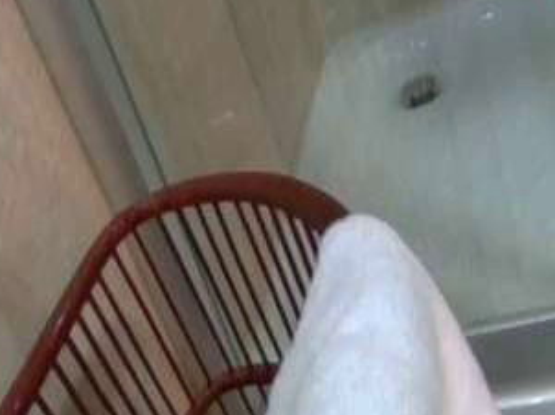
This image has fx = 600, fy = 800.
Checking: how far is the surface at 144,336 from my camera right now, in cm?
about 45.9 cm

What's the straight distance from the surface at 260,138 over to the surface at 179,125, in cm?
about 6.3 cm

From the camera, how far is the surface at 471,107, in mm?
about 424 mm

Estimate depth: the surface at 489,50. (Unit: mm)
about 405 mm

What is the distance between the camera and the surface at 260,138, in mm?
about 469 mm

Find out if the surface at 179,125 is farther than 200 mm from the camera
yes

